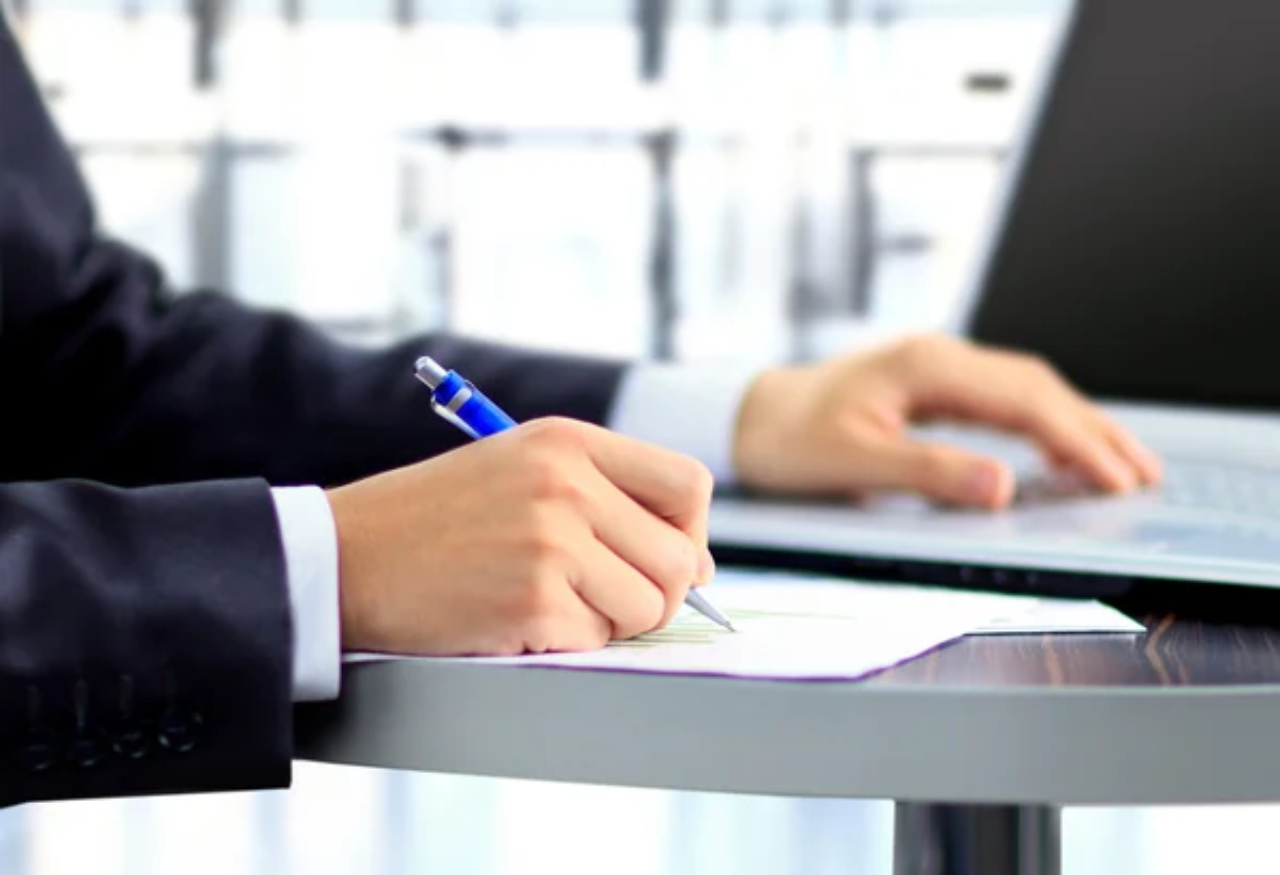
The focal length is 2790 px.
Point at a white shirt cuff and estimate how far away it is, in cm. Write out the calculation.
Pixel: (310, 590)
Opposite edges: (301, 487), (318, 701)
Size in the image = sqrt((318 - 301)**2 + (701 - 487)**2) = 215 px
Actual size ~ 6.6 cm
Distance from the camera = focal length * actual size / size in the image = 2790 * 6.6 / 215 = 85.6 cm
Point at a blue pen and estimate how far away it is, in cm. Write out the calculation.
Pixel: (496, 421)
Opposite edges: (414, 366), (734, 630)
Size in the image = sqrt((734 - 414)**2 + (630 - 366)**2) = 415 px
Actual size ~ 13.9 cm
Distance from the camera = focal length * actual size / size in the image = 2790 * 13.9 / 415 = 93.4 cm
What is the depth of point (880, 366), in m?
1.30
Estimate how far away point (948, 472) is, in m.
1.21
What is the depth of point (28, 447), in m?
1.36
